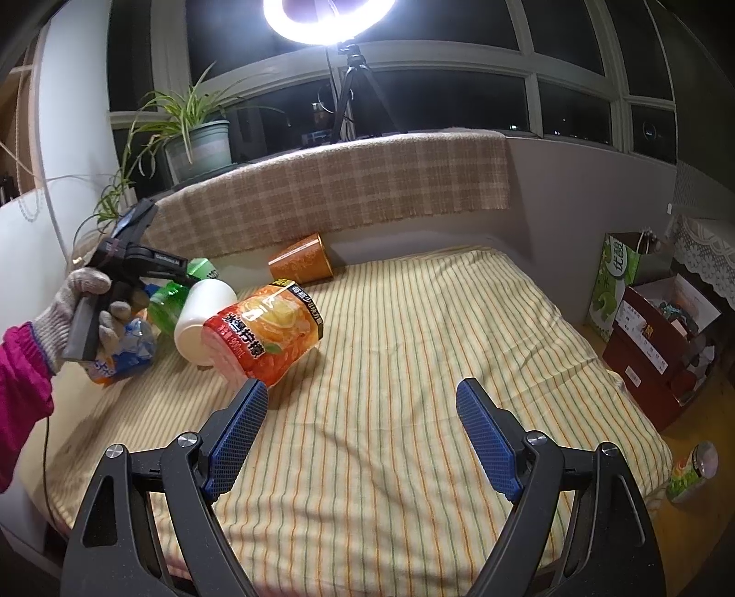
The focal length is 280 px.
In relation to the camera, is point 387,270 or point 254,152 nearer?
point 387,270

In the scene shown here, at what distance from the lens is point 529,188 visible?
0.39 metres

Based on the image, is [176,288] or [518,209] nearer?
[176,288]

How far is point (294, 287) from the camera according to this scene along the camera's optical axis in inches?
10.13

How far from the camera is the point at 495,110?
3.070 ft

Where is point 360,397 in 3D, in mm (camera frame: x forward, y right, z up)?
(226, -2, -78)

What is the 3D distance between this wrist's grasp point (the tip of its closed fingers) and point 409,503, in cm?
9.4

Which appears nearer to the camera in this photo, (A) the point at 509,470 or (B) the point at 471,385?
(A) the point at 509,470

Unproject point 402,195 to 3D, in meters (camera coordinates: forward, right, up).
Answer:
(0.392, 0.058, 0.160)

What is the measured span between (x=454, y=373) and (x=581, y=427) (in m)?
0.12

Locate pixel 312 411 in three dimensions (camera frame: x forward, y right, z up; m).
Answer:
(0.219, -0.041, -0.089)

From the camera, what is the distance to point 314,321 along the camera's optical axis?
0.26 m

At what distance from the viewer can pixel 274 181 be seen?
368 millimetres

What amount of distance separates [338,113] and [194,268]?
1.077 feet

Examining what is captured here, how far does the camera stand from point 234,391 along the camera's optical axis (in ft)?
0.81

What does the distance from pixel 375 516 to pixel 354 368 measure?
0.14 metres

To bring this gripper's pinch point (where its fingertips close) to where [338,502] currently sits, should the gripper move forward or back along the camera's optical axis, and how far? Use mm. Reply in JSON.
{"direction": "forward", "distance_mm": 22}

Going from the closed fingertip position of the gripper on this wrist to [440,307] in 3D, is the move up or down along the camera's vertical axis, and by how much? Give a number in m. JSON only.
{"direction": "up", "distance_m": 0.032}

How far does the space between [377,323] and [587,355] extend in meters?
0.23

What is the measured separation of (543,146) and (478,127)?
33.14 inches

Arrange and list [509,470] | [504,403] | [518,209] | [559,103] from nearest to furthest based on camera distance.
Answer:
[509,470] < [504,403] < [518,209] < [559,103]

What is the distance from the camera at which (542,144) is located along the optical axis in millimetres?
345

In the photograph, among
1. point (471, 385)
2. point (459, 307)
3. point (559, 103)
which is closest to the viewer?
point (471, 385)

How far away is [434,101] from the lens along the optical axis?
920 mm

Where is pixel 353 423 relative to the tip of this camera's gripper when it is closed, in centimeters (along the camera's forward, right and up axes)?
(7.6, -0.8, -5.6)

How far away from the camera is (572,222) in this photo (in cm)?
42.7

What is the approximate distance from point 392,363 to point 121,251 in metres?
0.30
